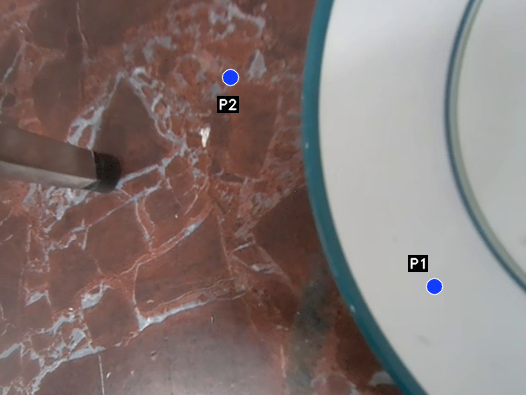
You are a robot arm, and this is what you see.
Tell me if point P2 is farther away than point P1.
Yep
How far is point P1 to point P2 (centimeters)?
Close to 9.0 centimeters.
